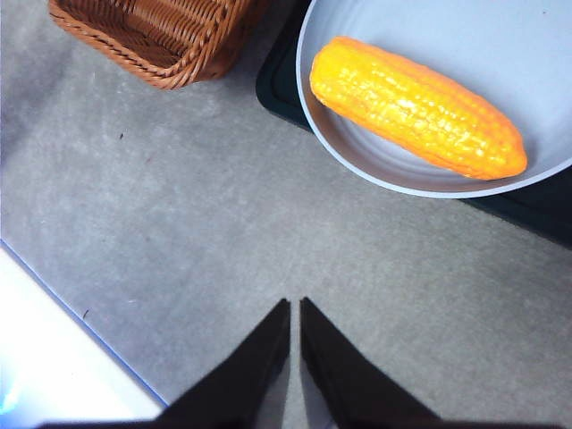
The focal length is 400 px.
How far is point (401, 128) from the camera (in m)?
0.226
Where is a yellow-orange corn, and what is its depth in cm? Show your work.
Location: (390, 94)
Opposite edges: (317, 55), (525, 166)
Size in the image = √((525 - 317)² + (166 - 55)²) = 236 px
Real size ≈ 13.1 cm
Distance from the camera = focal length × real size / size in the image = 400 × 13.1 / 236 = 22.2 cm
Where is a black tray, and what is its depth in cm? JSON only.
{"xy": [539, 207], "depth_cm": 22.6}
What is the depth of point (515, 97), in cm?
24.1
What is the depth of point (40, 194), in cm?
39.8
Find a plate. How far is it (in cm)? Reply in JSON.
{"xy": [507, 48], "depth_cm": 24.8}
